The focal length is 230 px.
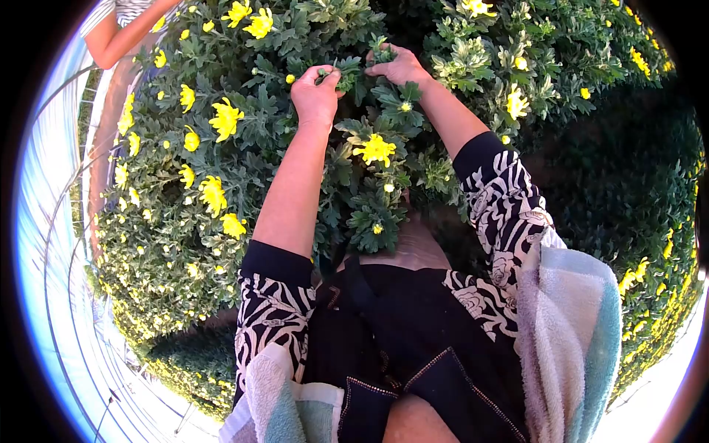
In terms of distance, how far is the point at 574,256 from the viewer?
0.14 m

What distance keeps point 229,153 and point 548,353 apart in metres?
0.61

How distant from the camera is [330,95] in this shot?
0.984ft

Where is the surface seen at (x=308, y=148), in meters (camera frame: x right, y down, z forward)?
(-0.079, -0.105, 0.286)

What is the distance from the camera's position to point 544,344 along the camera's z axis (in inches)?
4.58

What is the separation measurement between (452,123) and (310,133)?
0.665 ft

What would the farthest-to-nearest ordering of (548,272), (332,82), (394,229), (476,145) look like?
(394,229), (332,82), (476,145), (548,272)

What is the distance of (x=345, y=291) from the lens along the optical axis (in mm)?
334

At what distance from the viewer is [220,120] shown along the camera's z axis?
0.28m

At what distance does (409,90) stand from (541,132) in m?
1.09

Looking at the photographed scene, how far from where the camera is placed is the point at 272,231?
10.04 inches

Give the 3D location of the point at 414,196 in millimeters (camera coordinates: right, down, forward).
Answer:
(247, -161, 1173)

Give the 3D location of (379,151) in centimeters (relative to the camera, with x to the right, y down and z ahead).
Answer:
(1.7, -10.6, 30.4)

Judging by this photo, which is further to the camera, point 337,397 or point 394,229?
point 394,229

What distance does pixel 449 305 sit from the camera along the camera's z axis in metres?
0.24

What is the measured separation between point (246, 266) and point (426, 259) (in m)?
0.33

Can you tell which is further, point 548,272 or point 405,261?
point 405,261

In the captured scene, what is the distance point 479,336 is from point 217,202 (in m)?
0.44

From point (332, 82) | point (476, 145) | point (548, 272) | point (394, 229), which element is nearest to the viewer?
point (548, 272)

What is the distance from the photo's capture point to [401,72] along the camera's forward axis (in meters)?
0.31

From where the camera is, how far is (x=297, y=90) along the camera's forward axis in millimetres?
293

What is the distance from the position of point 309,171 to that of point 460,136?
0.22 m
